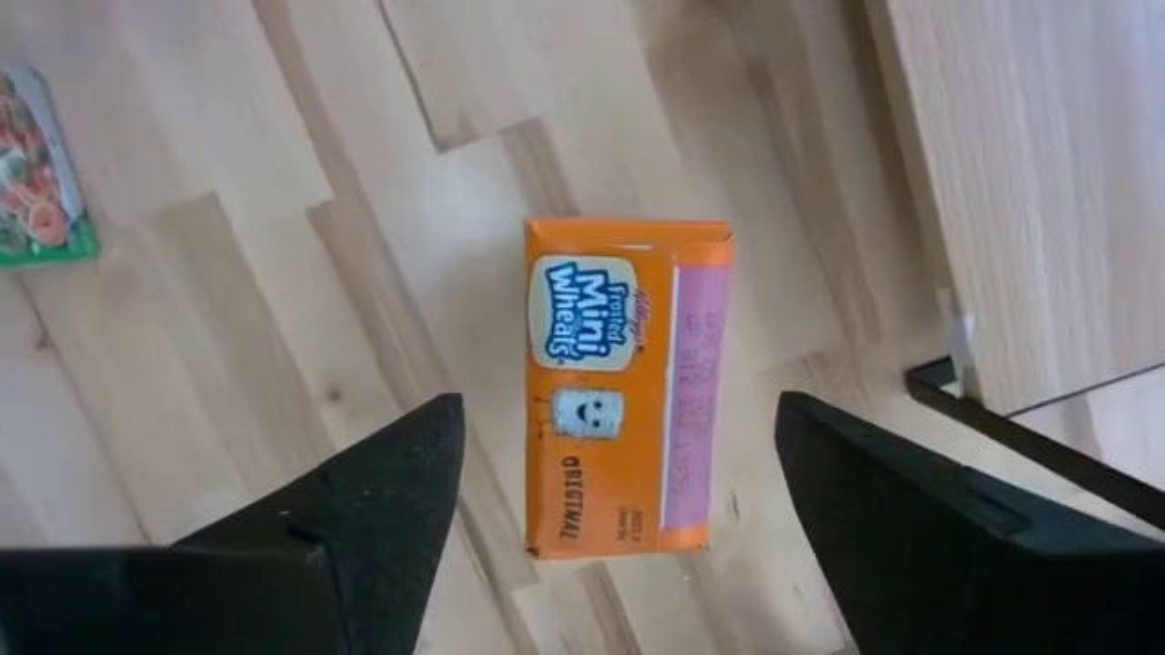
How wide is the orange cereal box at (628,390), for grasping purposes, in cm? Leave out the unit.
3.9
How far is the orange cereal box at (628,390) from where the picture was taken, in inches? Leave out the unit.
4.6
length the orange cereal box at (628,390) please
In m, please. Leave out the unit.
0.067
